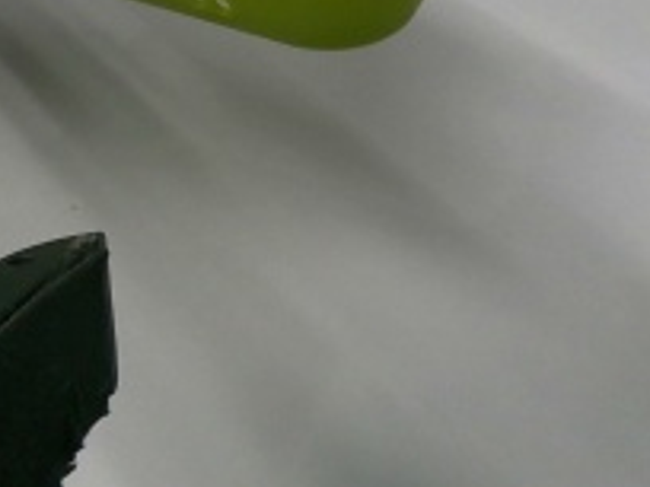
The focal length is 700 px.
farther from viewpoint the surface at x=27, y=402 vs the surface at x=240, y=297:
the surface at x=240, y=297
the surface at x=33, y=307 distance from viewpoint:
6.6 cm
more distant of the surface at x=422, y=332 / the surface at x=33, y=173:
the surface at x=33, y=173
